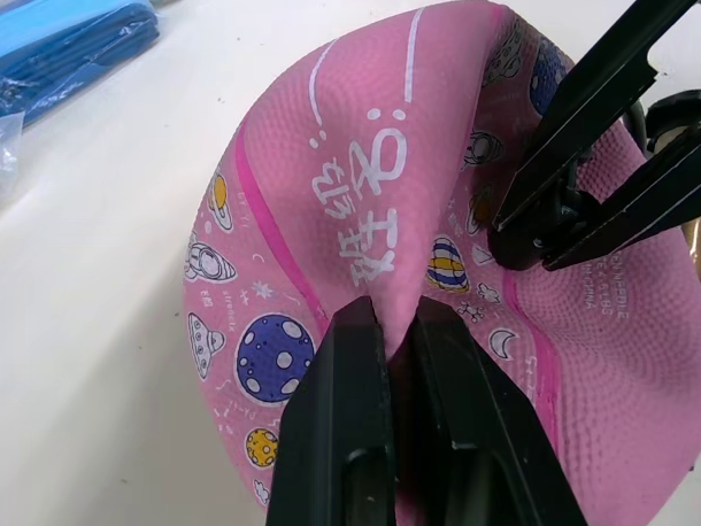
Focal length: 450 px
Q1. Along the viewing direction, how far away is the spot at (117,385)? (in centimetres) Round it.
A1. I'd say 24 centimetres.

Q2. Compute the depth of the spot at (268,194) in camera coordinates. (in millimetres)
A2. 114 millimetres.

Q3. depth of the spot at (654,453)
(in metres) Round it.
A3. 0.10 metres, roughly.

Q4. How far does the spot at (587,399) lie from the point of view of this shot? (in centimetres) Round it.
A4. It's 10 centimetres away.

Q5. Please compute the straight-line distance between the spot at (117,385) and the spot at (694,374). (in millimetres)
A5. Somewhere around 254 millimetres.

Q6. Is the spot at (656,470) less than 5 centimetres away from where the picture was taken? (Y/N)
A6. N.

